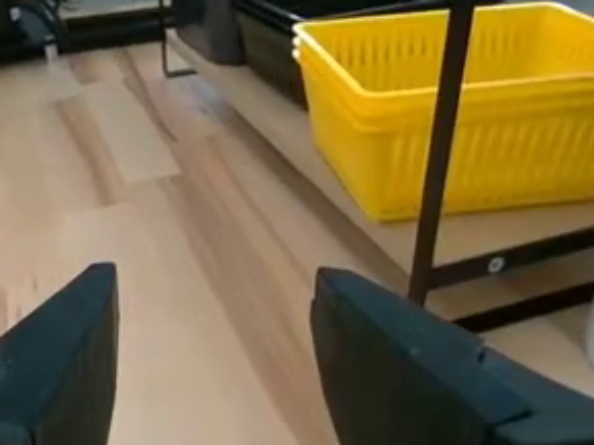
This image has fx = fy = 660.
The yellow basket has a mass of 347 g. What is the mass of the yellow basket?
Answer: 347 g.
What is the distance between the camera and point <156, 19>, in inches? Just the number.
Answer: 29.3
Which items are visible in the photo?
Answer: Gripper fingers, a yellow basket, dark containers, a metal-framed shelf and a wooden surface.
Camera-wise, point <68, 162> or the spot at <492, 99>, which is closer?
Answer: spot at <492, 99>
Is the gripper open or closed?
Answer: The gripper is open.
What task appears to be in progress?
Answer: The task is not clear, as the open gripper is holding nothing near a shelf of baskets.
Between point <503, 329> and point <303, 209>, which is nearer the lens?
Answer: point <503, 329>
